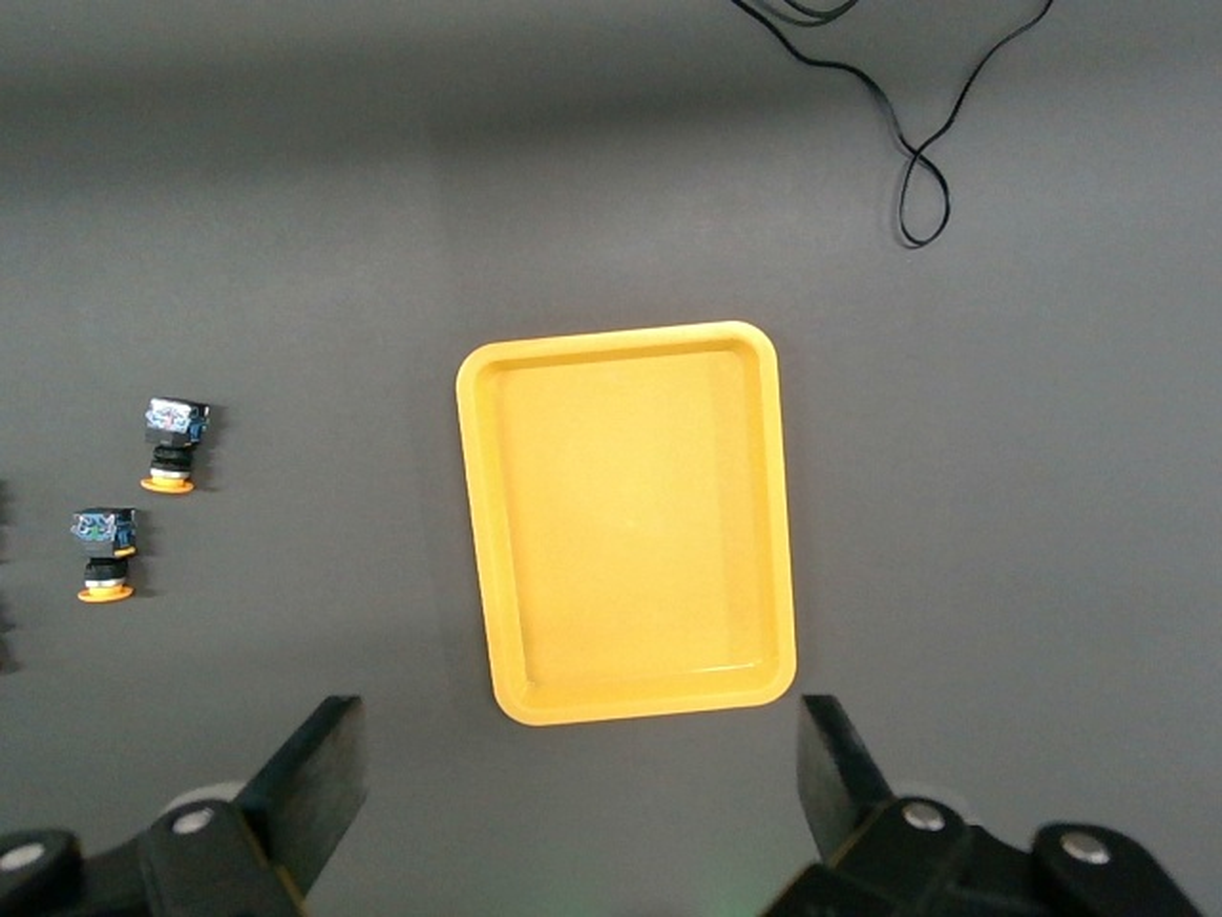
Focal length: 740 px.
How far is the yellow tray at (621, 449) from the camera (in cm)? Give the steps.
Actual span ≈ 33.3 cm
Edges: (612, 334), (648, 712)
Apparent span = sqrt((648 - 612)^2 + (712 - 334)^2) = 380 px
Distance from the camera = focal length * actual span / apparent span = 740 * 33.3 / 380 = 64.8 cm
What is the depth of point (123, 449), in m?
0.650
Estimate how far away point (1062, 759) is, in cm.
68.7
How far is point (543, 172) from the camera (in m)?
0.616
